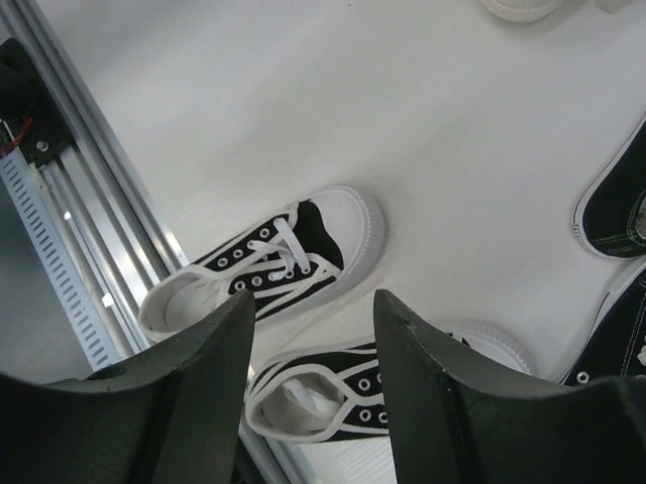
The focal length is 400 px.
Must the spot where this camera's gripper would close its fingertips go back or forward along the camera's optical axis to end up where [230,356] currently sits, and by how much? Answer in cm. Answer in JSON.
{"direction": "back", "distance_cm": 4.3}

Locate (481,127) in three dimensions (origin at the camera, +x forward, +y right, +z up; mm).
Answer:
(377, 152, 113)

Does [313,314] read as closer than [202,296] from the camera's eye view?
No

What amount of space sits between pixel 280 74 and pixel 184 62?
0.130 meters

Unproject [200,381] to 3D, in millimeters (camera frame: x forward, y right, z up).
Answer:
(81, -25, -28)

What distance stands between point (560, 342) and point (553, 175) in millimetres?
148

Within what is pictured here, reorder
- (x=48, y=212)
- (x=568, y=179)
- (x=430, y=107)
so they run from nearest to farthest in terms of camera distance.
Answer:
(x=568, y=179)
(x=430, y=107)
(x=48, y=212)

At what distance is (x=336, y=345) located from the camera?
1.245ft

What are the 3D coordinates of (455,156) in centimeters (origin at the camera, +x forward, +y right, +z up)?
(38.0, 12.8, 8.5)

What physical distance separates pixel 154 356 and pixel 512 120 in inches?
15.13

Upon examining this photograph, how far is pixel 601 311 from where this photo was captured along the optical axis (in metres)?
0.320

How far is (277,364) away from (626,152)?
13.32 inches

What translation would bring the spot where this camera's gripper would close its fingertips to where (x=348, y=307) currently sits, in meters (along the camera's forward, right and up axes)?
(0.240, 0.029, -0.040)

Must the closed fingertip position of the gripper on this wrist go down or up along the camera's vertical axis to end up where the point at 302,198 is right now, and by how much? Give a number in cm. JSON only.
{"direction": "up", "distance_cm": 6.6}

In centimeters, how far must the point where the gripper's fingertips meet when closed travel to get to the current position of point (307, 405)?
19.4

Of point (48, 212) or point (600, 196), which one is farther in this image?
point (48, 212)

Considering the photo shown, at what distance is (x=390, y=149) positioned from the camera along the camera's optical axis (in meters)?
0.398

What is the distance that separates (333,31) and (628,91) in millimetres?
289

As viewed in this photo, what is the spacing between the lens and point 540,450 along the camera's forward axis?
4.5 cm

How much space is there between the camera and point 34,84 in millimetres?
518

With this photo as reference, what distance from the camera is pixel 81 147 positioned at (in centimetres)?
50.2

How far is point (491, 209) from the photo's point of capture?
36.6 cm

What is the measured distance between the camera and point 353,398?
11.82 inches

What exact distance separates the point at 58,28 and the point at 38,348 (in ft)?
1.416

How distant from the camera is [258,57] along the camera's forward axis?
45.1cm

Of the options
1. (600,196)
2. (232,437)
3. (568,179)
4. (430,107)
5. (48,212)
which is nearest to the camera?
(232,437)

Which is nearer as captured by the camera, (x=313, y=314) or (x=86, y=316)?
(x=313, y=314)
